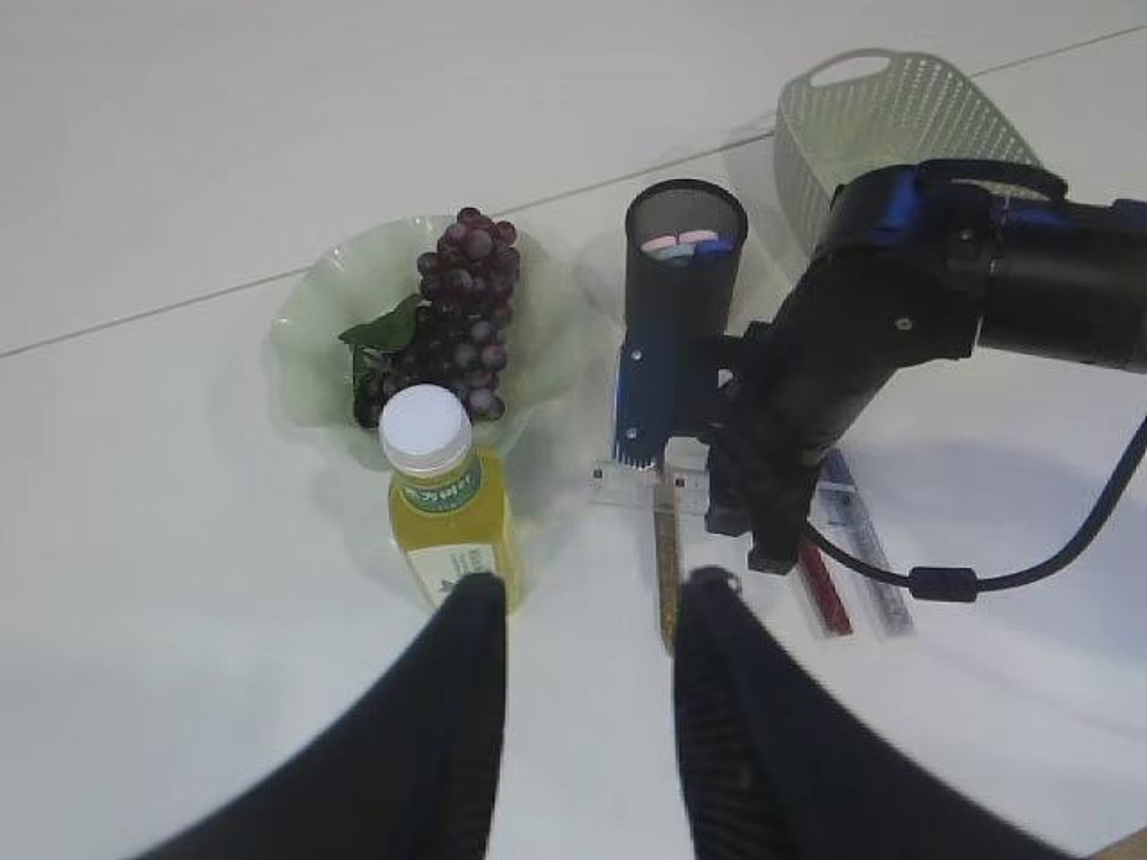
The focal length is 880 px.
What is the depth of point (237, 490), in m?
0.61
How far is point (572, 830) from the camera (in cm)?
49.3
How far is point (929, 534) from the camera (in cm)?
57.9
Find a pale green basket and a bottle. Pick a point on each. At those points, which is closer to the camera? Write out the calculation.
Pale green basket: pixel (909, 111), depth ≈ 72.7 cm
Bottle: pixel (452, 520), depth ≈ 44.1 cm
Depths: 44.1 < 72.7
Closer to the camera: bottle
